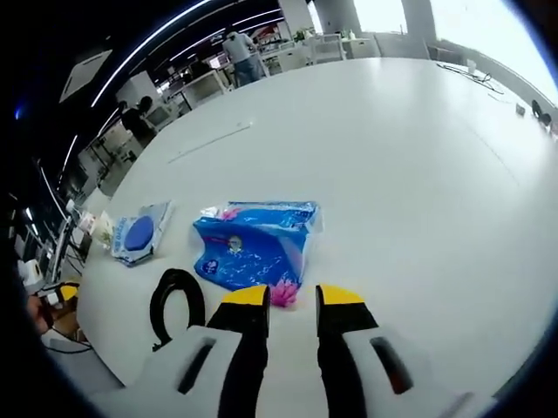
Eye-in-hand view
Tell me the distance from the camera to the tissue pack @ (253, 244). 17.6 cm.
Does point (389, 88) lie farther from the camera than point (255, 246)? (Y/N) Y.
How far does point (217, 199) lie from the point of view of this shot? 26.0 cm.
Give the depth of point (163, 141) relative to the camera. 66.4 cm.
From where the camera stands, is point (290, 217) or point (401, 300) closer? Point (401, 300).
